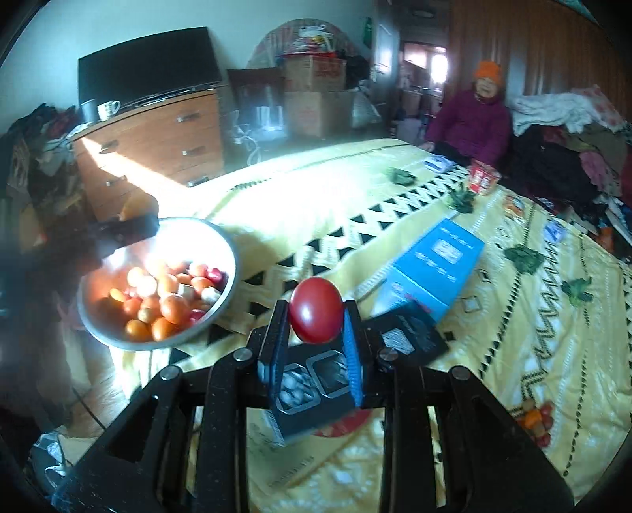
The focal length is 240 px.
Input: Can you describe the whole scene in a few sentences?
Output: A black gripper holds a shiny red, rounded object above a bed with a patterned yellow cover, where boxes, leafy green items and a metal bowl of small round produce can be seen. Behind the bed are a wooden dresser with a dark television, stacked cardboard boxes and a pile of clothes. A person in an orange hat and purple jacket sits on the far side.
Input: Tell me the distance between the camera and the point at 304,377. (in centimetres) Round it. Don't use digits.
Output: seventeen centimetres
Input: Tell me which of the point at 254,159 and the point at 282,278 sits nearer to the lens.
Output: the point at 282,278
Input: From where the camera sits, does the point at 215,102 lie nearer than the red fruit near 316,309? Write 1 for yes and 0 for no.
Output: 0
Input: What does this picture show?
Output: It shows a black gripper holding a red, rounded object over a yellow patterned bedcover in a cluttered bedroom, with a person sitting in the background.
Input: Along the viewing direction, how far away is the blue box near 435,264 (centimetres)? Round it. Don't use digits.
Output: twenty-six centimetres
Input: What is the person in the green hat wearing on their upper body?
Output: The person's hat is orange, not green, and they are wearing a purple jacket.
